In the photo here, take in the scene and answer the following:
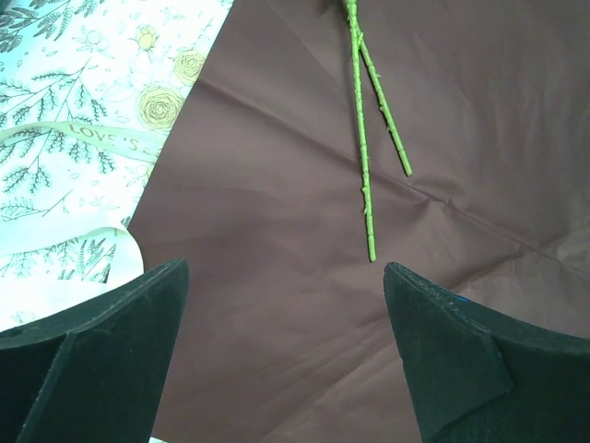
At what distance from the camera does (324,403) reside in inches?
12.39

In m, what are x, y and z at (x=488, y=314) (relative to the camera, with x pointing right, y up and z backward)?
(0.050, -0.022, -0.090)

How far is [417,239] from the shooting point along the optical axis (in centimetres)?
32.3

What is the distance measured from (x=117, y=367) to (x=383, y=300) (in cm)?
26.6

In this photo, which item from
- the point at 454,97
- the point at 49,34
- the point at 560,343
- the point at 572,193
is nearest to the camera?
the point at 560,343

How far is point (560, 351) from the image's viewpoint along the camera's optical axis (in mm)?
58

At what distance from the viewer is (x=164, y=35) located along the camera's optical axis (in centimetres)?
28.4

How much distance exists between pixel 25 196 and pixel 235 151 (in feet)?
0.536

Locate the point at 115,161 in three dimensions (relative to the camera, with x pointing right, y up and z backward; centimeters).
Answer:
(-13.5, 5.0, -28.2)

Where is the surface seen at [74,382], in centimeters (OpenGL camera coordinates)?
(-4.3, -3.2, -7.2)

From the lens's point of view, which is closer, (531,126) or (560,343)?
(560,343)

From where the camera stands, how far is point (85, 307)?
0.092m

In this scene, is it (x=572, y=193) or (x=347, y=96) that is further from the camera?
(x=572, y=193)

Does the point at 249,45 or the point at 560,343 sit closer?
the point at 560,343

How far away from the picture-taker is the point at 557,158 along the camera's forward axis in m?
0.342

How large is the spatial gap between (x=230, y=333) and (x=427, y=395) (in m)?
0.220

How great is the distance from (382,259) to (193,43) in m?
0.239

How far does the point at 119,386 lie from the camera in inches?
3.57

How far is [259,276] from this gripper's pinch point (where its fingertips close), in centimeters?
15.7

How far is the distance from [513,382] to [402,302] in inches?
2.39

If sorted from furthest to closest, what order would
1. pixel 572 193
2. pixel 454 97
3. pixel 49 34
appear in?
pixel 572 193 > pixel 454 97 > pixel 49 34

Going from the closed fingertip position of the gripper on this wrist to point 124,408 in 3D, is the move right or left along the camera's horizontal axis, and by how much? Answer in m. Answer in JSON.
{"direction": "left", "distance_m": 0.041}

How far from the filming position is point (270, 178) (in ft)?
0.987

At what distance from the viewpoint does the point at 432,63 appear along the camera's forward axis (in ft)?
1.047

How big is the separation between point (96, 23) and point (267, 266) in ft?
0.761

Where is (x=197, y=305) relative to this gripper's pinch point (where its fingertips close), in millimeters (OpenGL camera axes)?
(-72, -48, -146)

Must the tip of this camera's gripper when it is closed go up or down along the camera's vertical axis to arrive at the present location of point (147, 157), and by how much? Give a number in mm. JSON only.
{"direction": "up", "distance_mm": 71}
